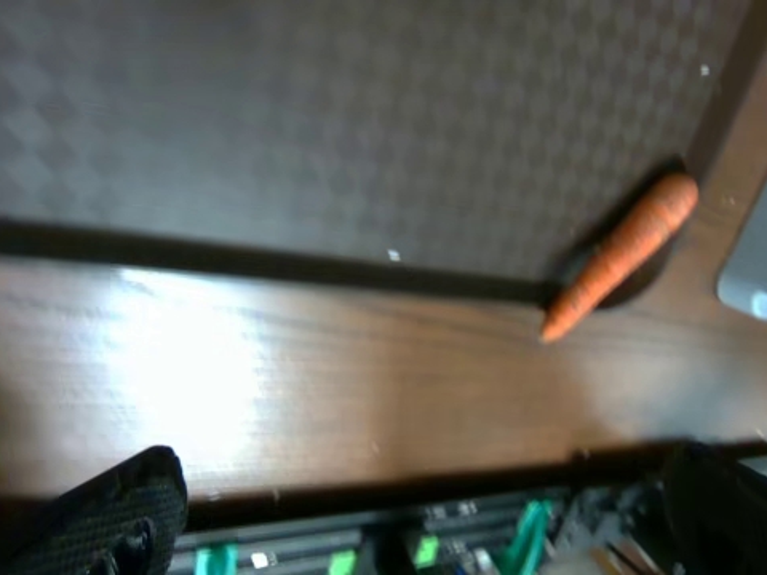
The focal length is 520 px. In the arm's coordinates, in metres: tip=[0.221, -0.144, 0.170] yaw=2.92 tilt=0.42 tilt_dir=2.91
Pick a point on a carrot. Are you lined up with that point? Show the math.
Carrot: at (657, 216)
Where the gripper would land: (265, 204)
Error right in the picture ≈ 0.220 m
Error up in the picture ≈ -0.024 m
Picture right, in the arm's axes = (cos(yaw), sin(yaw)) = (cos(2.92), sin(2.92)) = (-0.976, 0.220)
Picture up, in the arm's axes = (-sin(yaw), cos(yaw)) = (-0.220, -0.976)
Move = error right · picture right + error up · picture up = 0.220 · (-0.976, 0.220) + (-0.024) · (-0.220, -0.976) = (-0.209, 0.072) m
Goal = tip + move = (0.221, -0.144) + (-0.209, 0.072) = (0.012, -0.072) m
Length of the move = √((-0.209)² + 0.072²) = 0.221 m
Lined up (within 0.02 m)? 0.221 ≥ 0.02, so no
